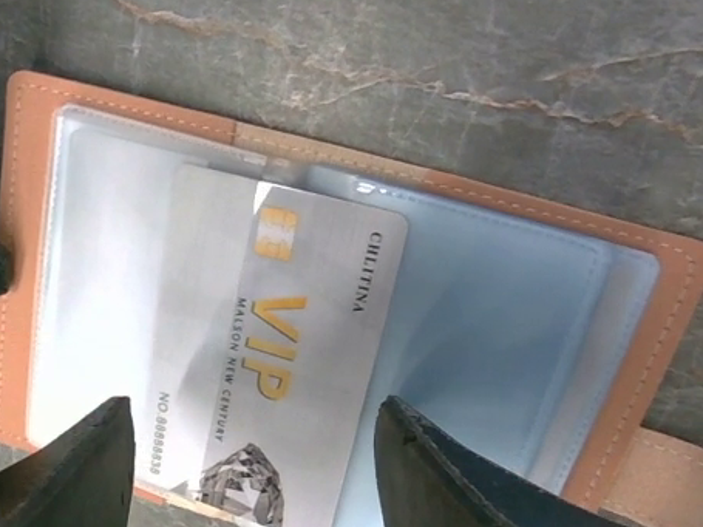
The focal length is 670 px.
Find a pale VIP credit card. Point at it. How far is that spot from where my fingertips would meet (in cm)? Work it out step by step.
Where the fingertips would meet: pixel (253, 410), depth: about 15.0 cm
Pale VIP credit card: pixel (280, 266), depth: about 15.5 cm
Ahead = object depth - fingertip depth = 15.5 - 15.0 = 0.5 cm
Right of the fingertips: about 0.6 cm
Down from the fingertips: about -3.2 cm
Distance = sqrt(ahead^2 + right^2 + down^2) = sqrt(0.5^2 + 0.6^2 + (-3.2)^2) = 3.3 cm
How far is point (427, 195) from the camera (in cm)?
14.4
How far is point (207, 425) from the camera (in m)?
0.17
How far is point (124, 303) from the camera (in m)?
0.17
